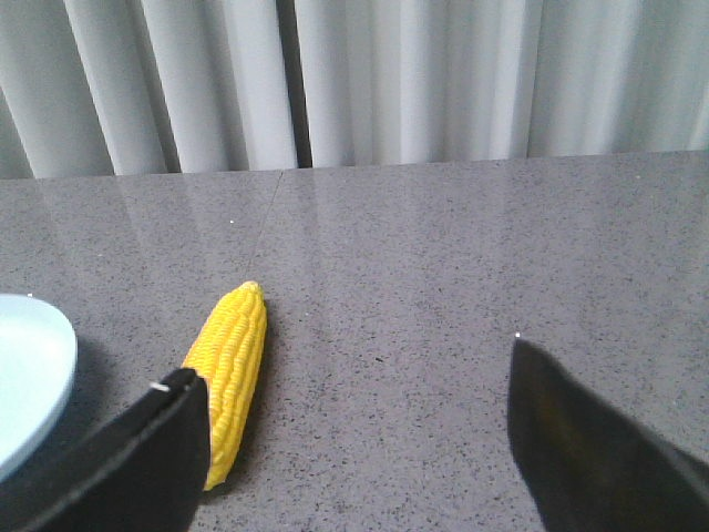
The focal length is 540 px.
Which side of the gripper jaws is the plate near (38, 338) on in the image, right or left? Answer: left
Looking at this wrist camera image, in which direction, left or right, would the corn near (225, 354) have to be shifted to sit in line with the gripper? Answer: right
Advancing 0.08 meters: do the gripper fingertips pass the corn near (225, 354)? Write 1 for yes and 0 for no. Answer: 0
